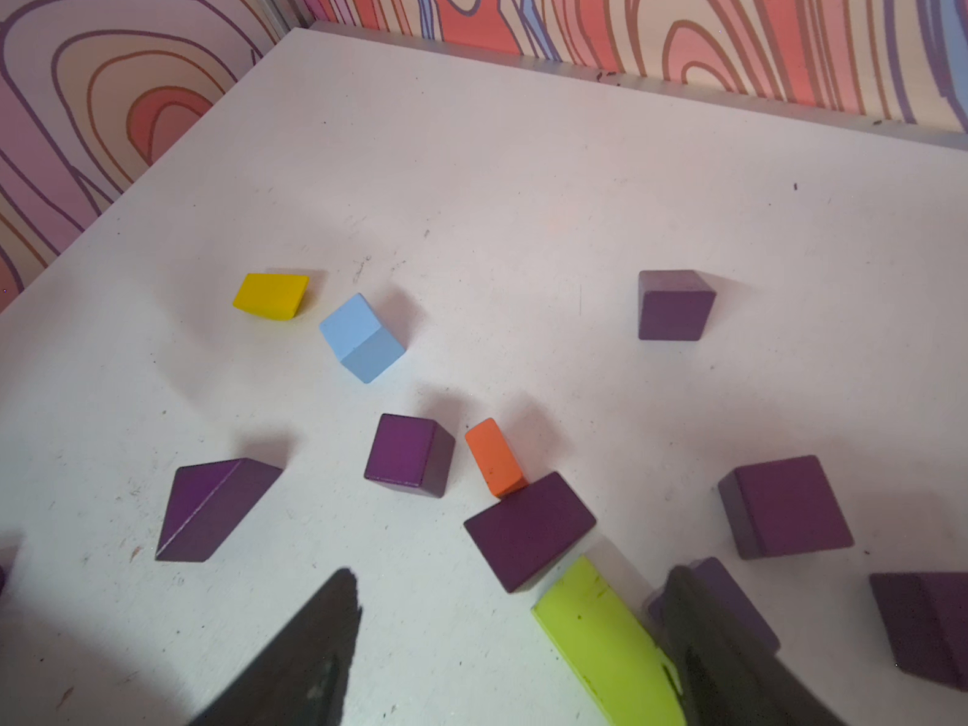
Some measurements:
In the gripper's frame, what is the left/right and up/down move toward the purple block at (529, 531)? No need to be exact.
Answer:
Move 0.01m right and 0.05m down.
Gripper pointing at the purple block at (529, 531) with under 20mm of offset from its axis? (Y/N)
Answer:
N
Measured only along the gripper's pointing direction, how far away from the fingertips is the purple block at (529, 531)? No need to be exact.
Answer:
Close to 0.06m.
